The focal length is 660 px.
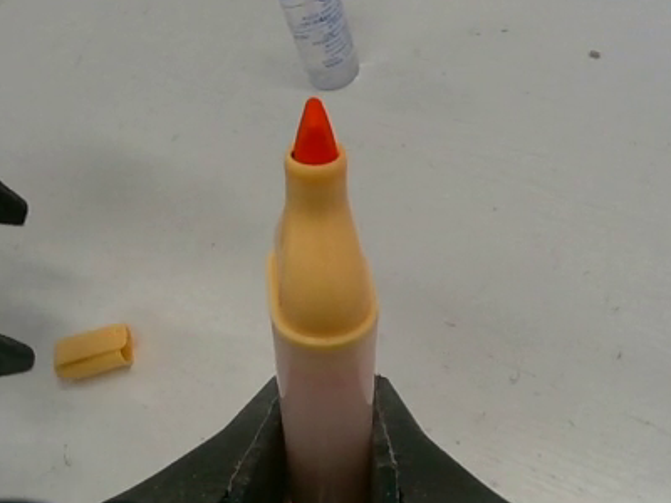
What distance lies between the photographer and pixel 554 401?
0.927ft

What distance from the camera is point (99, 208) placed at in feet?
1.34

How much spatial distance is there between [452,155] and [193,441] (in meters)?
0.20

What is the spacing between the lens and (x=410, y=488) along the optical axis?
0.08m

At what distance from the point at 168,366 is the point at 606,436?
21.6cm

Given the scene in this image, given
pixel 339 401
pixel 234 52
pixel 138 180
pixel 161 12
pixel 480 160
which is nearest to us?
pixel 339 401

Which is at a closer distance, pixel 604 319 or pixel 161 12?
pixel 604 319

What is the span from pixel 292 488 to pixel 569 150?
282mm

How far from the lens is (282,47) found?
0.44 meters

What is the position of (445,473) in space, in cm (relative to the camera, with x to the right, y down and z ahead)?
(1.5, 3.0, 8.7)

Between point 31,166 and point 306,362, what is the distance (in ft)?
1.34

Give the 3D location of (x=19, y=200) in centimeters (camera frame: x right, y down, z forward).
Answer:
(-15.2, -2.4, 32.4)

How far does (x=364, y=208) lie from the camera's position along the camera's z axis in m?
0.36

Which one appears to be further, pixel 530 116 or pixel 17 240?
pixel 17 240

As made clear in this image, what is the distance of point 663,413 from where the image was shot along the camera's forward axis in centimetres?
26.9

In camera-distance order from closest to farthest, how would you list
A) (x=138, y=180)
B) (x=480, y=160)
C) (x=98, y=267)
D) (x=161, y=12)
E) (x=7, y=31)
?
(x=480, y=160) → (x=98, y=267) → (x=138, y=180) → (x=161, y=12) → (x=7, y=31)

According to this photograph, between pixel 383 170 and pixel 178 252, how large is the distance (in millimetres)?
124

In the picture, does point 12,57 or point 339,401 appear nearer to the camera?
point 339,401

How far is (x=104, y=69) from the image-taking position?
1.556 feet

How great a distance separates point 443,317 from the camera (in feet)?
1.04

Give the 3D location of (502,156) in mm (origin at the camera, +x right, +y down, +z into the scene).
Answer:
(90, -50, 356)

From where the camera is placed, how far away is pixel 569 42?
1.258ft

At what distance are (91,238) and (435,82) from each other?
8.78 inches
